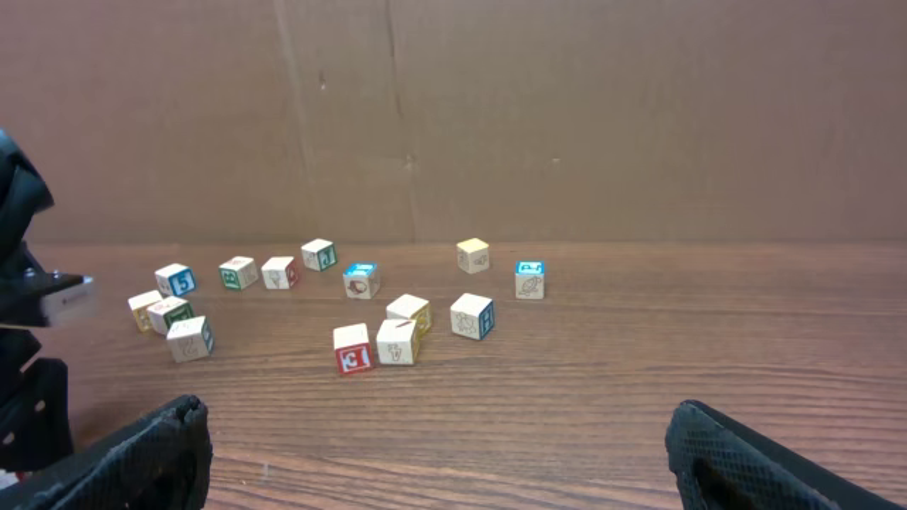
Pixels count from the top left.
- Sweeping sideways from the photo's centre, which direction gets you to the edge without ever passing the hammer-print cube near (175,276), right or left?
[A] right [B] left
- [A] right
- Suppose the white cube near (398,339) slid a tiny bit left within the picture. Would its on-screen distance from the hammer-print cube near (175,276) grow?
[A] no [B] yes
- [A] no
